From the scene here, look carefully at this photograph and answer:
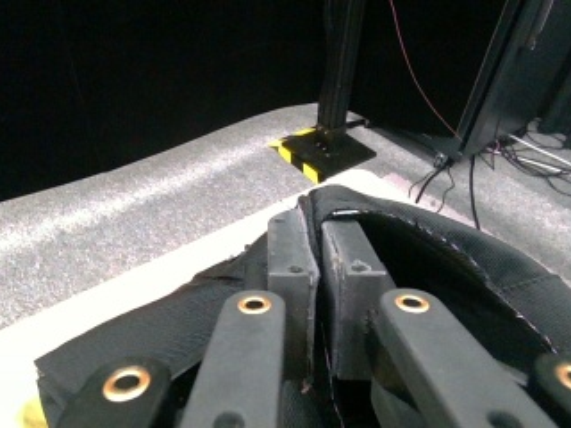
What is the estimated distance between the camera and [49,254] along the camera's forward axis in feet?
3.99

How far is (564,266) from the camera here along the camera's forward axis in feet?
4.22

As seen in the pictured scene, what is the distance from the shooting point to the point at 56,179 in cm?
122.3

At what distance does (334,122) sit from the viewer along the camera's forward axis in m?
1.62

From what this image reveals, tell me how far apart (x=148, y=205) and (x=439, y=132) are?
1134 mm

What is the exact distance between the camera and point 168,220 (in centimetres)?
135.4

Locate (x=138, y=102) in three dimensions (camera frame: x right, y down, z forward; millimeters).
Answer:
(-473, -358, 1229)

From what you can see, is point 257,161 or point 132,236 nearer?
point 132,236

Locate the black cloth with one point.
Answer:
(468, 259)

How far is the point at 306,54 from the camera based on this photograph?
5.005ft

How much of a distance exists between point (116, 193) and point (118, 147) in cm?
22.1

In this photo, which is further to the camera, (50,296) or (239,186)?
(239,186)

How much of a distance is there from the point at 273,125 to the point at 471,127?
32.91 inches

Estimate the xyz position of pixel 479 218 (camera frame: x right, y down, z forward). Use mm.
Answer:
(711, 16, 1443)

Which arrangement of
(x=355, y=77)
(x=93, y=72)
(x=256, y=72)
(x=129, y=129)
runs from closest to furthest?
(x=93, y=72)
(x=129, y=129)
(x=256, y=72)
(x=355, y=77)

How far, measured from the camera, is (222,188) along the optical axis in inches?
58.71

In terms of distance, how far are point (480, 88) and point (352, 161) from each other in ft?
1.74

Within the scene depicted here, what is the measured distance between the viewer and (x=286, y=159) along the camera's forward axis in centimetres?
165.7
